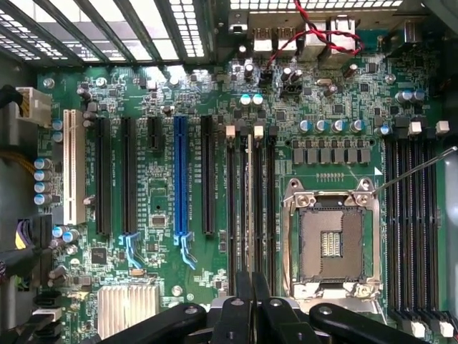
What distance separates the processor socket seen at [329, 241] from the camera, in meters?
0.220

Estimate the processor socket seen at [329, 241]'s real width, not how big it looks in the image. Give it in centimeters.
4.8

